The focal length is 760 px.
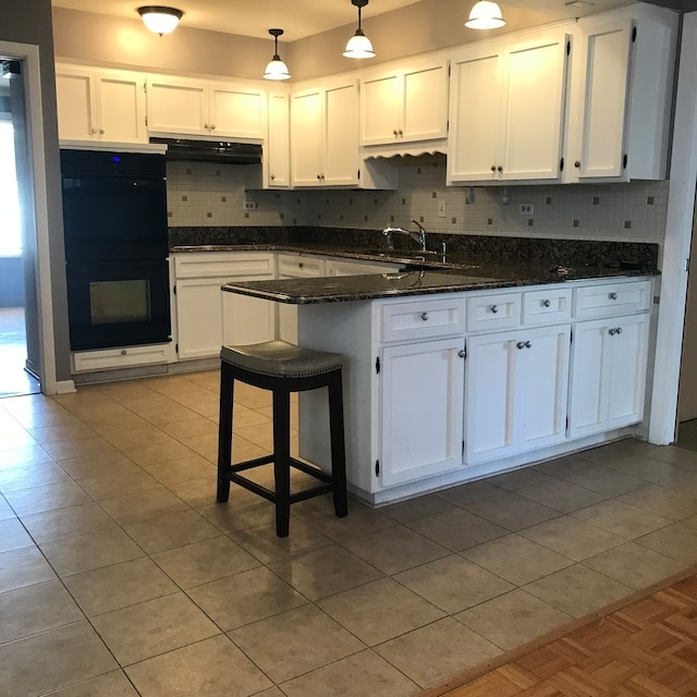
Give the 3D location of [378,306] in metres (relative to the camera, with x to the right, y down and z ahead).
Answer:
(0.11, -0.16, 2.90)

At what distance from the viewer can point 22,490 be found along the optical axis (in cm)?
326

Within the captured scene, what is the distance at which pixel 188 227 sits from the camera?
19.8 ft

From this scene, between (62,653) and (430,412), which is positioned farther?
(430,412)

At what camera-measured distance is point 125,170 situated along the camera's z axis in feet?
16.6

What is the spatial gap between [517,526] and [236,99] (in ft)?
13.4

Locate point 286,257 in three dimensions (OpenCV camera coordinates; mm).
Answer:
(-466, -689, 5777)

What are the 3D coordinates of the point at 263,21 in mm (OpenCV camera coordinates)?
(-595, -2279, 5309)

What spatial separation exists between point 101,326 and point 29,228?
77 cm

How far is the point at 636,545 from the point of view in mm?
2797

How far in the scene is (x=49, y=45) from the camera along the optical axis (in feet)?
15.1

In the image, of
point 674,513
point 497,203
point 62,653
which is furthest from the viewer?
point 497,203

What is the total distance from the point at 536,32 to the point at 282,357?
2318 millimetres

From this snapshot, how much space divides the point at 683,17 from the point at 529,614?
296cm

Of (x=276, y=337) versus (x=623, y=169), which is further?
(x=276, y=337)

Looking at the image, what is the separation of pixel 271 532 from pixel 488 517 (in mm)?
861

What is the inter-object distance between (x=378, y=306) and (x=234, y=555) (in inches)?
41.3

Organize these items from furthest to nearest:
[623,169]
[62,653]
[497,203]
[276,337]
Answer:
[276,337] → [497,203] → [623,169] → [62,653]

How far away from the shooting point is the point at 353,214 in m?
6.04

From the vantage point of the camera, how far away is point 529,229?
14.8 ft

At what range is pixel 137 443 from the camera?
3.92 m

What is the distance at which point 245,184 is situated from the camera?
625 cm

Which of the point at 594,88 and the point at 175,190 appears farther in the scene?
the point at 175,190
